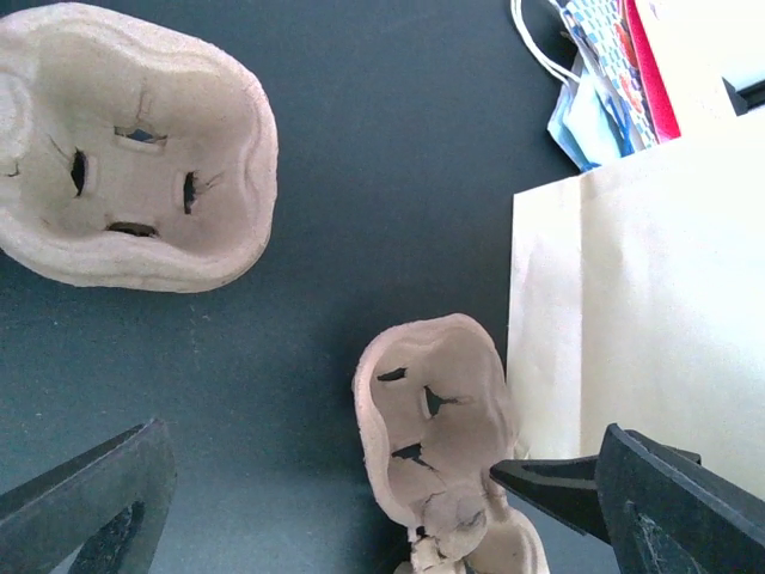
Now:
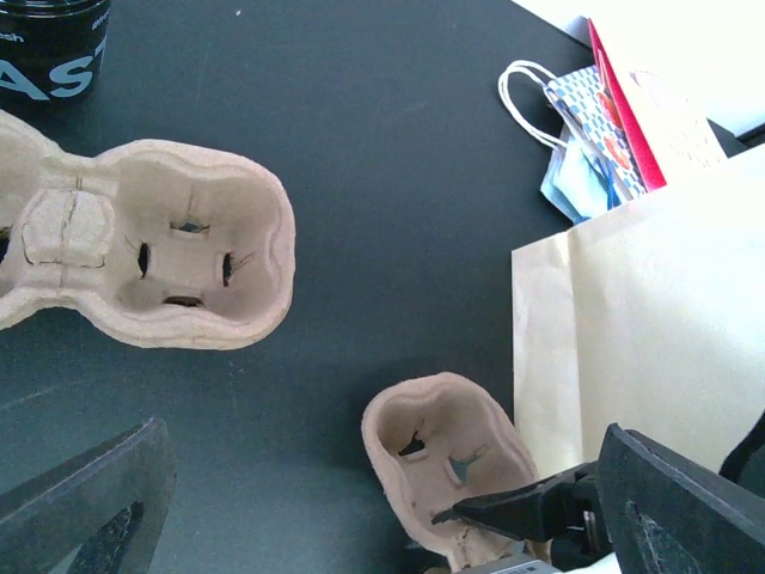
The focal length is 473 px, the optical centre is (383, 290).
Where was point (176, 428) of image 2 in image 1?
[123, 384]
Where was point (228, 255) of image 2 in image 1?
[191, 174]
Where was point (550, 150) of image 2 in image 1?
[560, 83]
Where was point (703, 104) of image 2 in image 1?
[711, 51]
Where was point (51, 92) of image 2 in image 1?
out of view
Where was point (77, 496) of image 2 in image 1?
on the gripper
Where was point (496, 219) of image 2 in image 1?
[500, 157]
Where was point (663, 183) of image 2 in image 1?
[678, 134]
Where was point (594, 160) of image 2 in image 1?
[606, 100]
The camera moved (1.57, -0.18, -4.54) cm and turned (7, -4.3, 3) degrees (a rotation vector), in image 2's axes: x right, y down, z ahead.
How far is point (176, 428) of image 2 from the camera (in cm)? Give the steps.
Same point in image 1: (123, 384)
Lens distortion: small
Without the rotation = (123, 384) rotated by (-7, 4.3, -3) degrees = (166, 454)
Parallax in y = 454 - 428 = 26 px
Pixels from centre = 454 - 290 = 164 px
Depth = (focal length · move down - pixels from centre · move ahead) / parallax = (473 · (-0.18) - 164 · (-4.54)) / 26 = (-85.14 - (-744.56)) / 26 = 659.42 / 26 = 25.4 cm
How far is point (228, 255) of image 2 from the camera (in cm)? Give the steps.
Same point in image 1: (191, 174)
Lens distortion: small
Without the rotation = (191, 174) rotated by (-7, 4.3, -3) degrees = (231, 245)
Parallax in y = 245 - 255 = -10 px
Pixels from centre = 245 - 290 = -45 px
Depth = (focal length · move down - pixels from centre · move ahead) / parallax = (473 · (-0.18) - (-45) · (-4.54)) / (-10) = (-85.14 - 204.3) / (-10) = -289.44 / (-10) = 28.9 cm
